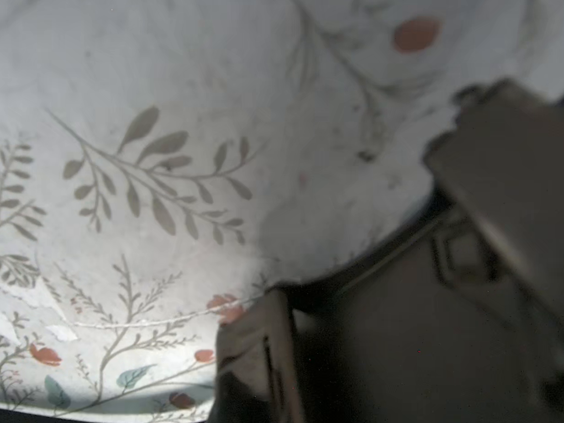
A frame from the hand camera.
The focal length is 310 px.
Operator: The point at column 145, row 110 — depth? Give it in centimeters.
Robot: About 7.0 centimeters.
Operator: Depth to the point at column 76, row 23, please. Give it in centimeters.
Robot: Depth: 6.2 centimeters.
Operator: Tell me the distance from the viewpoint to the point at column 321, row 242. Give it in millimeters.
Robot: Its depth is about 85 millimeters.
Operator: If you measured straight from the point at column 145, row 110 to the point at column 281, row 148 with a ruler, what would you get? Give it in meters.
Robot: My estimate is 0.032 meters.
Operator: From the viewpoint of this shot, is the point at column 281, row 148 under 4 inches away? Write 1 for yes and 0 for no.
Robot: 1
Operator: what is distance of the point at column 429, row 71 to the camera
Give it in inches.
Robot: Looks like 2.6 inches.
